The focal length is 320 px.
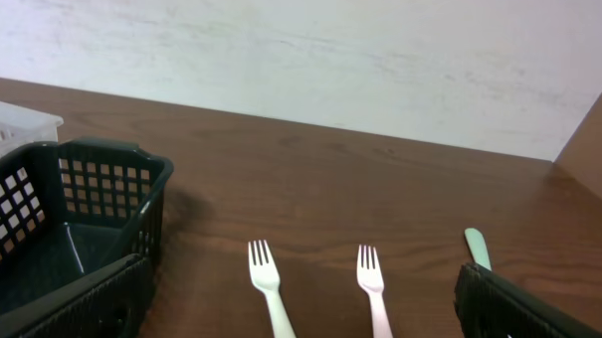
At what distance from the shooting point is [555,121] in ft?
2.030

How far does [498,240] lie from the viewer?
1.331 ft

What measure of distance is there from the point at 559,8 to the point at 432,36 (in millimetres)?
203

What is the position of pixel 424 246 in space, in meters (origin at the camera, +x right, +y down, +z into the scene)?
(0.144, 0.090, 0.375)

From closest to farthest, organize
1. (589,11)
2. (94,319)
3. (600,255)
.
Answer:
1. (94,319)
2. (600,255)
3. (589,11)

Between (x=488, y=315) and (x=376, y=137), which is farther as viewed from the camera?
(x=376, y=137)

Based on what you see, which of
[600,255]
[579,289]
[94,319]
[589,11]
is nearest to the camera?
[94,319]

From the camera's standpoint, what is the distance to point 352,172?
495mm

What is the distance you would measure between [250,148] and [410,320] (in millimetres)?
331

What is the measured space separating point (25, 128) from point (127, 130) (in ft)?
0.632

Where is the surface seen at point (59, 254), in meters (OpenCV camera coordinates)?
(-0.214, 0.076, 0.284)

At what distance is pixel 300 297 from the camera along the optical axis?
29.0 cm

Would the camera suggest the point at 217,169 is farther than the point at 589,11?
No

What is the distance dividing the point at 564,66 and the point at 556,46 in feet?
0.144

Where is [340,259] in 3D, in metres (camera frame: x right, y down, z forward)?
(0.042, 0.095, 0.337)

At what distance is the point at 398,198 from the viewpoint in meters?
0.454

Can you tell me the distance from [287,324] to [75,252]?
0.201m

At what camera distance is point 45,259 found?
0.278 meters

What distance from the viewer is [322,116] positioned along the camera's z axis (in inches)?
24.39

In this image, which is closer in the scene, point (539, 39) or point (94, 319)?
point (94, 319)

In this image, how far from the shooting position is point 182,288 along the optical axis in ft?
0.916

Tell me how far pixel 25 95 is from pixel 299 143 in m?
0.472

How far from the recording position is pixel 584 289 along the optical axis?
0.354m
